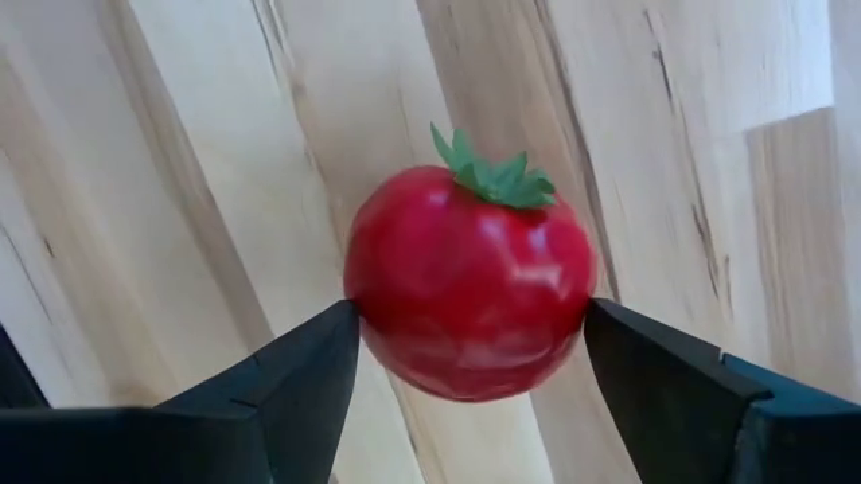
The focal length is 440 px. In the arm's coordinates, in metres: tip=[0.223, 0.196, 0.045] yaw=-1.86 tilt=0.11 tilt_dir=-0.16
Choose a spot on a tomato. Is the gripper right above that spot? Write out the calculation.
Tomato: pixel (471, 268)
Spot straight below the gripper: (479, 318)
Error right in the picture ≈ -0.003 m
Error up in the picture ≈ 0.016 m
Picture right, in the arm's axes = (cos(yaw), sin(yaw)) = (cos(-1.86), sin(-1.86)) = (-0.285, -0.958)
Picture up, in the arm's axes = (-sin(yaw), cos(yaw)) = (0.958, -0.285)
Move = error right × picture right + error up × picture up = -0.003 × (-0.285, -0.958) + 0.016 × (0.958, -0.285) = (0.016, -0.002) m
New position = tip + move = (0.223, 0.196) + (0.016, -0.002) = (0.239, 0.194) m
Distance to move = √(0.016² + (-0.002)²) = 0.016 m
Lined up (within 0.02 m)? 0.016 < 0.02, so yes
